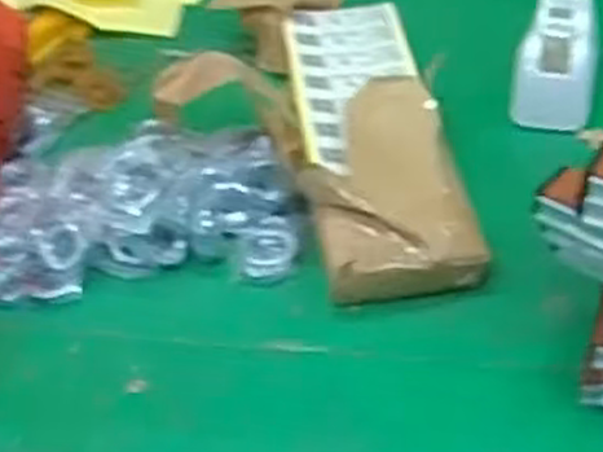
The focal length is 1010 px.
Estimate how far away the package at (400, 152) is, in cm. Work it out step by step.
Edges: (343, 7), (417, 296)
Real size: about 20.8 cm
Size in the image = sqrt((417 - 343)^2 + (296 - 7)^2) = 298 px
Distance from the camera = focal length * real size / size in the image = 1010 * 20.8 / 298 = 70.5 cm
